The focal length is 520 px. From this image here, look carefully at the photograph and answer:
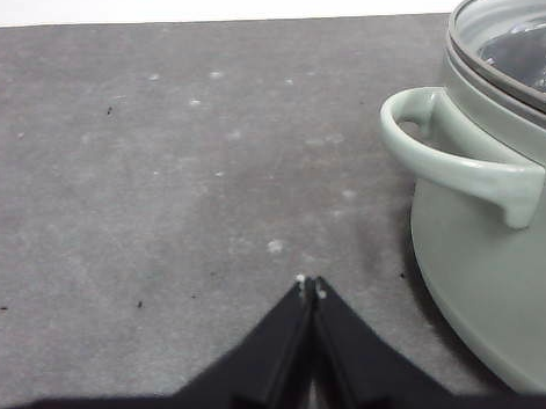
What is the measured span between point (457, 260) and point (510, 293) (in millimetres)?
30

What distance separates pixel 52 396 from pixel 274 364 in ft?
0.660

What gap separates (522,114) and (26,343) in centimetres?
25.4

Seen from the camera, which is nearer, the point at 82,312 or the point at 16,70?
the point at 82,312

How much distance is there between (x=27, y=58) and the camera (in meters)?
0.617

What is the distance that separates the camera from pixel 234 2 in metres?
0.712

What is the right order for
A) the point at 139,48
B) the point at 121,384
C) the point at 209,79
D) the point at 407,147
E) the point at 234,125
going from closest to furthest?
the point at 407,147, the point at 121,384, the point at 234,125, the point at 209,79, the point at 139,48

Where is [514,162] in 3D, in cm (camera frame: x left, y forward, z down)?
(-8.2, 17.3, -1.4)

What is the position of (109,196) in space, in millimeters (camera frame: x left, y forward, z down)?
(115, 383, -6)

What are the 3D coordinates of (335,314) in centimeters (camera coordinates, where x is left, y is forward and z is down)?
(-1.3, 10.8, 2.3)

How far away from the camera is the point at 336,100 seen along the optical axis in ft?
1.642

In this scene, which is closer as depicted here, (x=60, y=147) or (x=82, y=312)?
(x=82, y=312)

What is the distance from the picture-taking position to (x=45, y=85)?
1.816 feet

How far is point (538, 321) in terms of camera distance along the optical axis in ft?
0.623

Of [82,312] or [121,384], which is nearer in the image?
[121,384]

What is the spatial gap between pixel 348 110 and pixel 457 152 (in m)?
0.287

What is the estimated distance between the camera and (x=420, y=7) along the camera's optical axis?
2.382 feet

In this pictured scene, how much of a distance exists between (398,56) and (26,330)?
47.2cm

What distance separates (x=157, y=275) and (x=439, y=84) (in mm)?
190

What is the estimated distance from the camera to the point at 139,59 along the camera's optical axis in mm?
607

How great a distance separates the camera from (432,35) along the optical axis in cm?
64.5

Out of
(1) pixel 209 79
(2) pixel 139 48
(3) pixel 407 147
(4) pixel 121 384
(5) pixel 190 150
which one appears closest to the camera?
(3) pixel 407 147

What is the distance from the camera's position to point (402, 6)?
724mm
